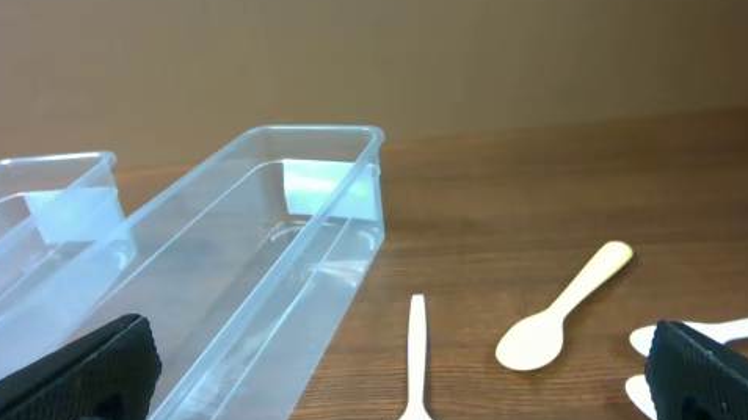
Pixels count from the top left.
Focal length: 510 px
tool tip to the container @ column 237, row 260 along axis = 10.9 in
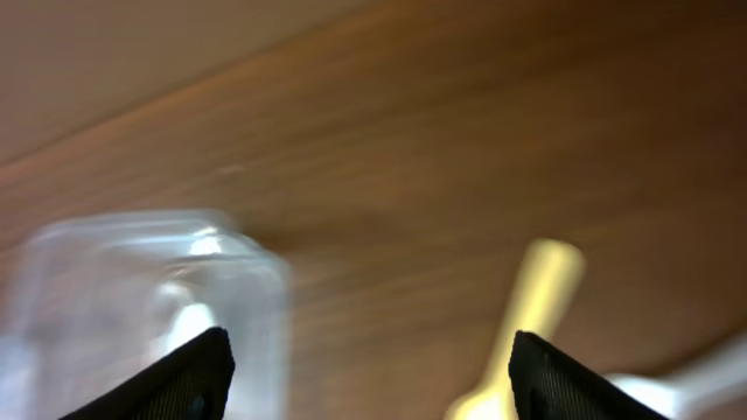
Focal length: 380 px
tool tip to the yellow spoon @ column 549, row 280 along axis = 5.2 in
